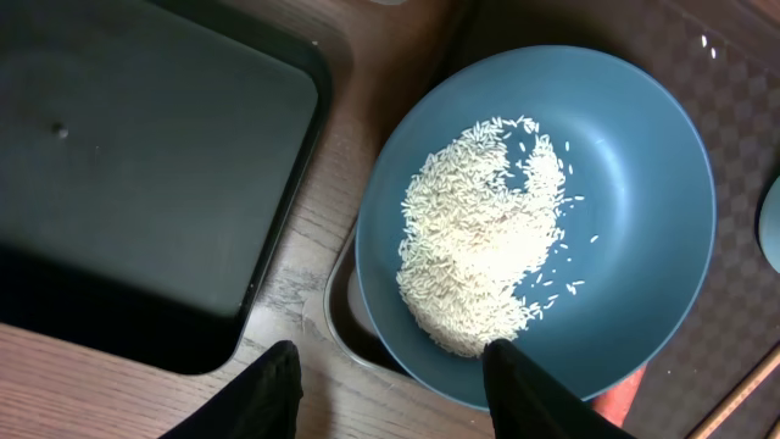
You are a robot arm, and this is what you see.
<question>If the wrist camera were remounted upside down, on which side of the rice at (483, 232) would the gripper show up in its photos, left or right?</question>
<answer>right</answer>
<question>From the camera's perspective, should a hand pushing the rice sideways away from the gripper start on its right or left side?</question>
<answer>left</answer>
